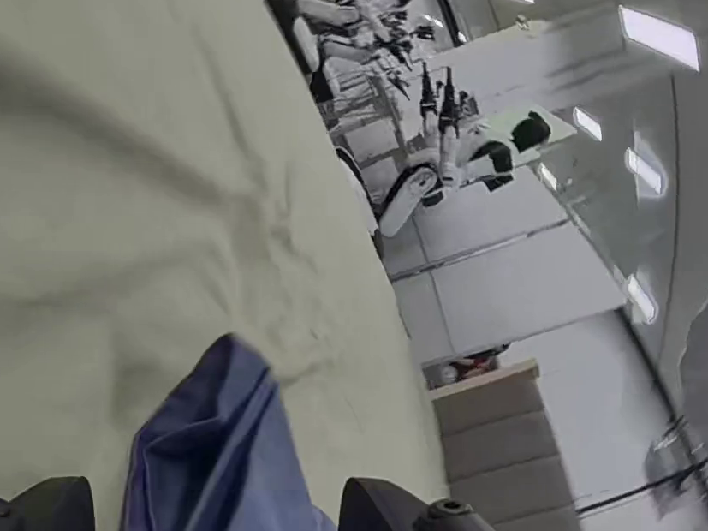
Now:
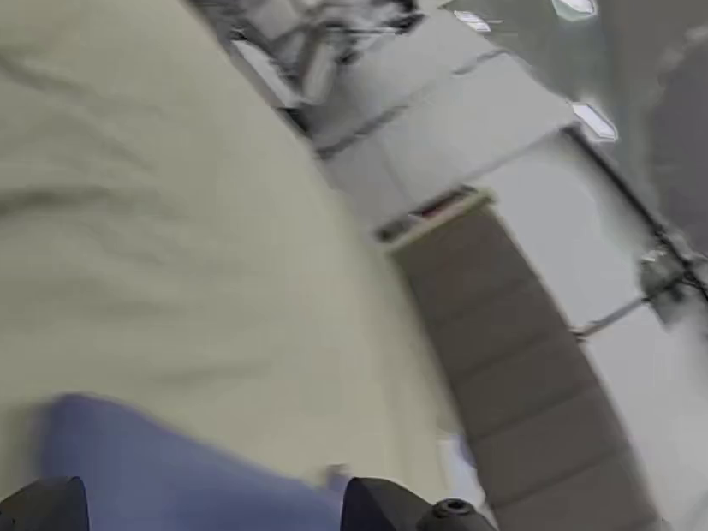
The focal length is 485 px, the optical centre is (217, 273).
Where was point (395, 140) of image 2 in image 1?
[453, 283]
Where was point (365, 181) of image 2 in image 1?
[419, 318]
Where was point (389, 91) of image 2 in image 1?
[461, 237]
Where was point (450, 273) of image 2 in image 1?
[478, 435]
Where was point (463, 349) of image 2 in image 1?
[479, 505]
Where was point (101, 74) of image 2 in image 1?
[310, 239]
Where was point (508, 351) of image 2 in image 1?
[519, 516]
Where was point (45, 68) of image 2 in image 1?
[290, 237]
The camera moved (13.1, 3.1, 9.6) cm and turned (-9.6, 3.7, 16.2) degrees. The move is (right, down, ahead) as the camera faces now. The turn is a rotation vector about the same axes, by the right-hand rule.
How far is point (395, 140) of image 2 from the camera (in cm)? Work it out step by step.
Same point in image 1: (453, 283)
Lens distortion: too large to triangulate
Estimated depth ≈ 327.0 cm
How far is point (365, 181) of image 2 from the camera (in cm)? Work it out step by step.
Same point in image 1: (419, 318)
Lens distortion: too large to triangulate
Estimated depth ≈ 326.3 cm
